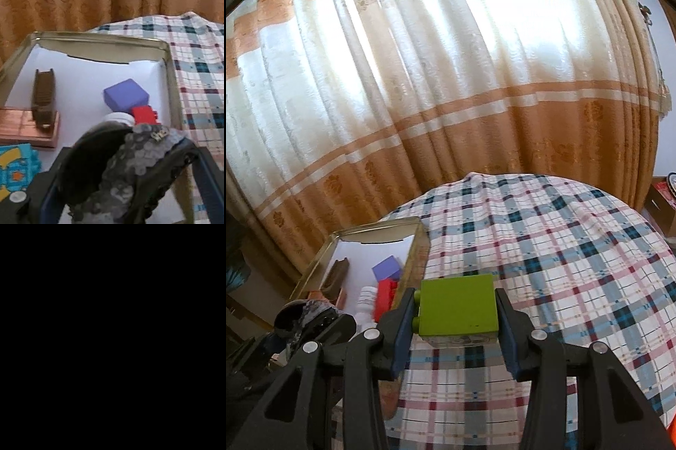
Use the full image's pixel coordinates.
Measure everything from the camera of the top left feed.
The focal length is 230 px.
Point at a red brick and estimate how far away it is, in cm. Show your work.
Position in the image: (145, 114)
Edge pixels: (133, 117), (156, 114)
Apparent size = √((156 - 133)² + (117 - 114)²) = 23 px
Real size ≈ 2.2 cm
Distance from the camera = focal length × real size / apparent size = 230 × 2.2 / 23 = 22.0 cm
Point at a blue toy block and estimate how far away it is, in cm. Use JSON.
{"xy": [11, 170], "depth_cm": 15.6}
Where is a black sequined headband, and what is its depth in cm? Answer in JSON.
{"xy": [126, 185], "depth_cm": 8.8}
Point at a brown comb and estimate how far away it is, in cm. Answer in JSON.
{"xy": [44, 96], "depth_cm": 22.0}
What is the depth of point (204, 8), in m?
0.58
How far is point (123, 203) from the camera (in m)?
0.08
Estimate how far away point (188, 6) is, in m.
0.58
